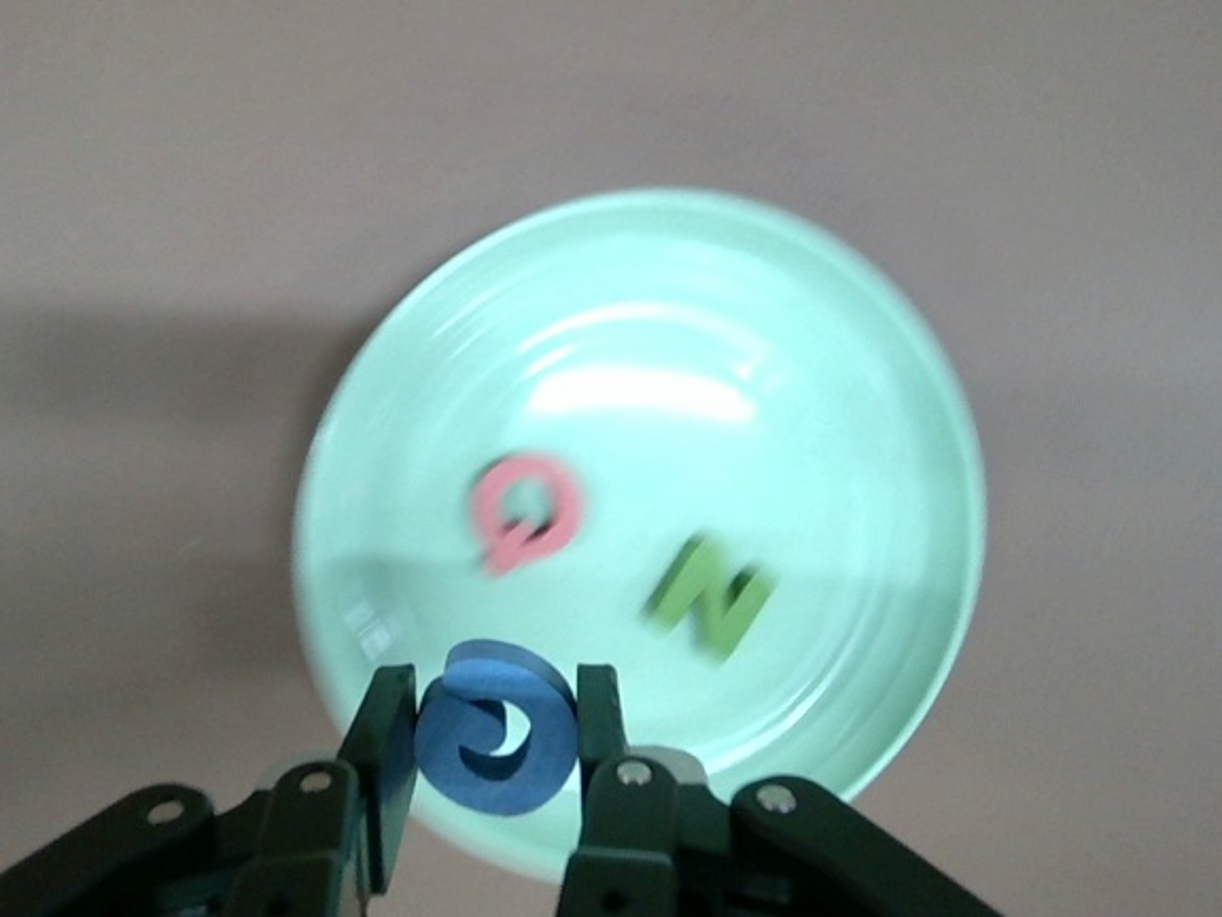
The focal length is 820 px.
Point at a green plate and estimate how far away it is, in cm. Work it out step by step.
Location: (735, 385)
Edges: (323, 422), (982, 543)
Span in pixels = √((982 - 323)² + (543 - 422)²) = 670 px
Physical span ≈ 19.3 cm
Distance from the camera = focal length × physical span / span in pixels = 820 × 19.3 / 670 = 23.6 cm
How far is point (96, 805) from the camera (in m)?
0.236
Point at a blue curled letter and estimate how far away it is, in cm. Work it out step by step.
Location: (461, 727)
Edges: (462, 803), (535, 657)
Span in pixels = √((535 - 462)² + (803 - 657)²) = 163 px
Physical span ≈ 3.1 cm
Distance from the camera = focal length × physical span / span in pixels = 820 × 3.1 / 163 = 15.6 cm
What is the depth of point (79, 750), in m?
0.235
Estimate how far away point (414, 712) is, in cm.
15.5
